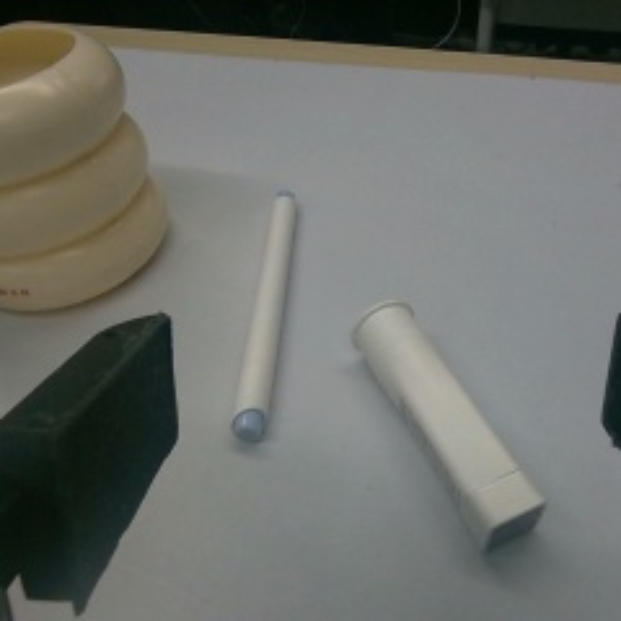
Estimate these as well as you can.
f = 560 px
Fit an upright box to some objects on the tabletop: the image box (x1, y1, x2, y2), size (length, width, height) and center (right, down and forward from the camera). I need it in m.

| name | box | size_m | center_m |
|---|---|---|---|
| white rectangular tube | [352, 303, 546, 551] | [0.085, 0.021, 0.024] | [0.040, 0.036, 0.181] |

